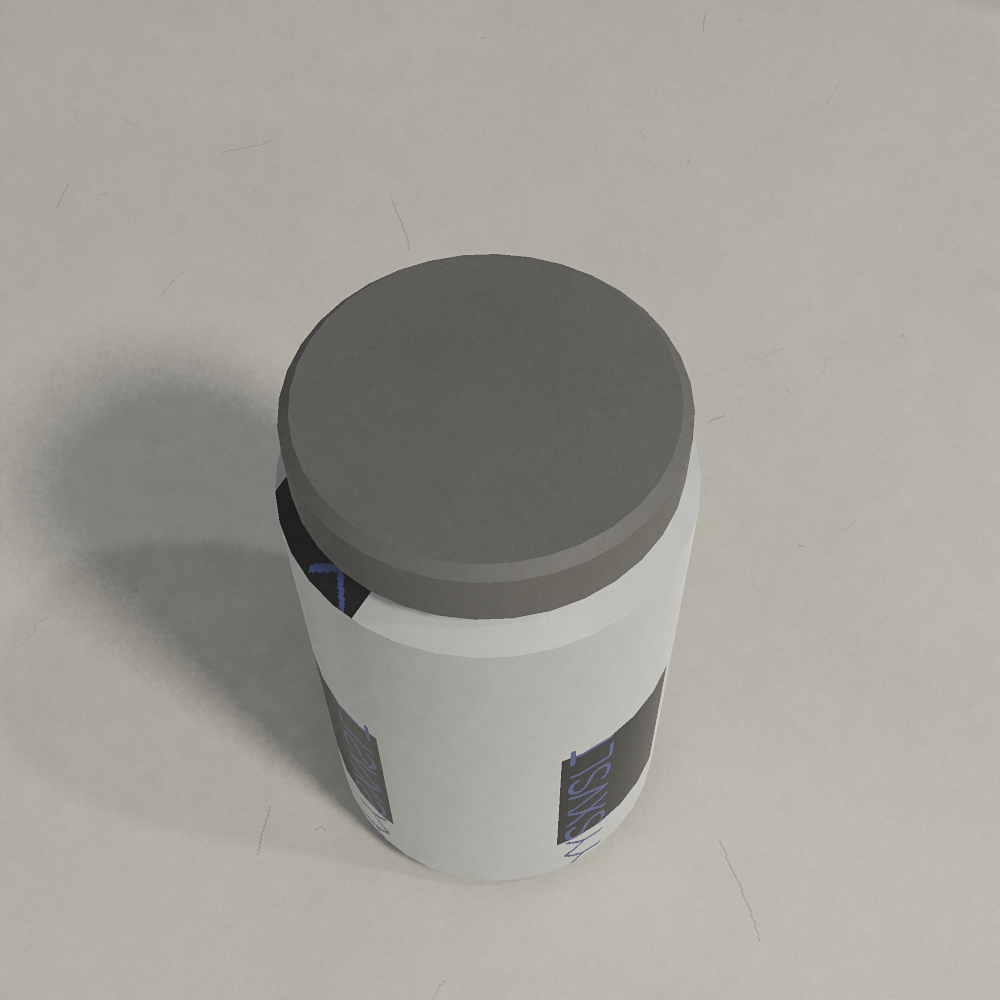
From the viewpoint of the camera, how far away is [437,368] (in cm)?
22.5

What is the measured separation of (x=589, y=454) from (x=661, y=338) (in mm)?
27

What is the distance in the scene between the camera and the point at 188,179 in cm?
43.8

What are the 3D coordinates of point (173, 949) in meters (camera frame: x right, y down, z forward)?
(-0.071, 0.098, 0.300)

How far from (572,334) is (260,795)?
14.9 centimetres

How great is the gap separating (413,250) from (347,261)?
20 mm

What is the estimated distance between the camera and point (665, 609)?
237 millimetres

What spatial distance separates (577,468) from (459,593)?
0.088 ft

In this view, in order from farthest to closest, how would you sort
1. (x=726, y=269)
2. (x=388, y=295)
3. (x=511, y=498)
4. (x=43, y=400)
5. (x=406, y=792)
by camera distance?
(x=726, y=269), (x=43, y=400), (x=406, y=792), (x=388, y=295), (x=511, y=498)

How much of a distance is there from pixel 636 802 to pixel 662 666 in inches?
2.68

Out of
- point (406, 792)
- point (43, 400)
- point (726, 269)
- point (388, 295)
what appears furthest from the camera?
point (726, 269)

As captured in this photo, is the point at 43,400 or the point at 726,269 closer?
the point at 43,400

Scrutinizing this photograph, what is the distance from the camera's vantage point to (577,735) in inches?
9.80

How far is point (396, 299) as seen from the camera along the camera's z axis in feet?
0.766

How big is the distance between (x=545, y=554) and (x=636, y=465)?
2.2 centimetres

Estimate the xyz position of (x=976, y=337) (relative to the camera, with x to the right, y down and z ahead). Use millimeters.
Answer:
(137, -47, 397)

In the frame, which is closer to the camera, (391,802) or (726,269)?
(391,802)

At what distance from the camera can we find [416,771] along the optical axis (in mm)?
261

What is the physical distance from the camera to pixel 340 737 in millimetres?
285

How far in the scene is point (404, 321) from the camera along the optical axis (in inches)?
9.08

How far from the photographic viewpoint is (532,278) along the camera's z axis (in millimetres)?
236

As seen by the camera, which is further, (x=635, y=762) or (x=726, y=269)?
(x=726, y=269)

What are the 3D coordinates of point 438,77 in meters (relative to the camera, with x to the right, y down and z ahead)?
(-0.021, -0.143, 0.465)
